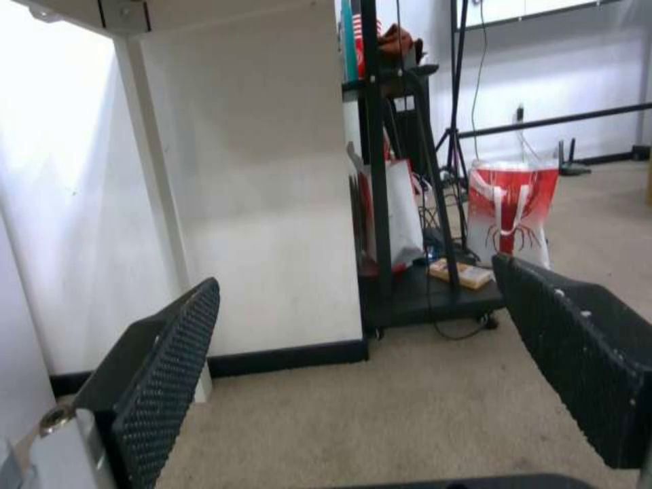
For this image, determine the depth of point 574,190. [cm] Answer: It's roughly 220.4 cm from the lens.
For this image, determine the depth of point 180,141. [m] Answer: Somewhere near 0.836 m.
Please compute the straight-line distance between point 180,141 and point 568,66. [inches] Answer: Around 122.6 in, point to point.
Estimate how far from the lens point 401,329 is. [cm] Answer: Approximately 105.4 cm.
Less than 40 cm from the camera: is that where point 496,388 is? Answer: nope
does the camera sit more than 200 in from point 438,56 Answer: nope
